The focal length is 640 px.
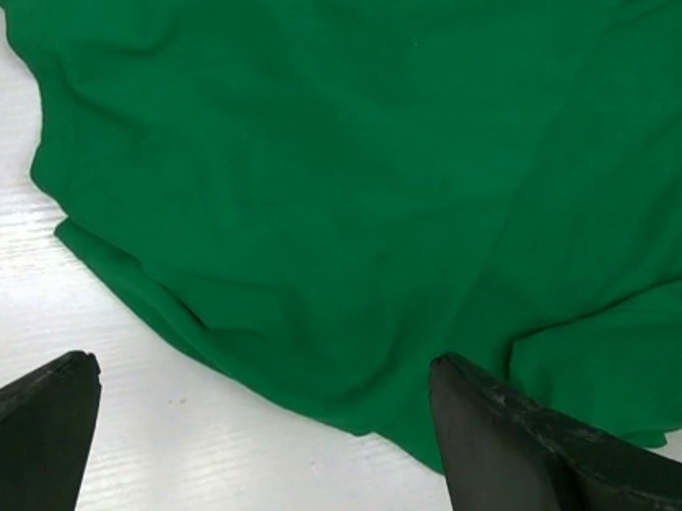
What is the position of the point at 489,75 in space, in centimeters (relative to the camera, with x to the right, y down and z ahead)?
(8.3, -10.1, 37.1)

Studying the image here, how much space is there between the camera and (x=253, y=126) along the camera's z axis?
0.34 meters

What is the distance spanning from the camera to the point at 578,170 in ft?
1.26

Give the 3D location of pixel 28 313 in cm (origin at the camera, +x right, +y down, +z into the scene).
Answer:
(-16.6, 3.1, 32.5)

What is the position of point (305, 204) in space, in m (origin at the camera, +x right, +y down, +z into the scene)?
(-0.020, -0.027, 0.345)

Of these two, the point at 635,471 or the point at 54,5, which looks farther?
the point at 54,5

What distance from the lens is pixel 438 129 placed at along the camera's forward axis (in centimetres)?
36.3

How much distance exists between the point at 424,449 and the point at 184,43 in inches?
10.24

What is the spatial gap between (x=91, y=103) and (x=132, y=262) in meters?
0.08

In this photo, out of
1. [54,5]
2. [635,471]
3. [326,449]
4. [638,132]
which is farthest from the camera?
[638,132]

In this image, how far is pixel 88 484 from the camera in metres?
0.33

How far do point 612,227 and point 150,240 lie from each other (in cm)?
26.7

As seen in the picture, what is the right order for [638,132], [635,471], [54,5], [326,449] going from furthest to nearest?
[638,132]
[326,449]
[54,5]
[635,471]

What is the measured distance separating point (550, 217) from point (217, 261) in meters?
0.19

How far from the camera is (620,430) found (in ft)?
1.28

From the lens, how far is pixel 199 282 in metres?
0.33

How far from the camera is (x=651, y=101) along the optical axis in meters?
0.39

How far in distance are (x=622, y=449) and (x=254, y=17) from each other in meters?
0.31

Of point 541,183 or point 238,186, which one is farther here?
point 541,183

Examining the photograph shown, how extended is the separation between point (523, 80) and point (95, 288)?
266mm

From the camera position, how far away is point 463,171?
1.197 ft

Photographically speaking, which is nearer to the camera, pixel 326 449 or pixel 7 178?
pixel 7 178

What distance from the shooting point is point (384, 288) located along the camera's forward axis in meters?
0.35
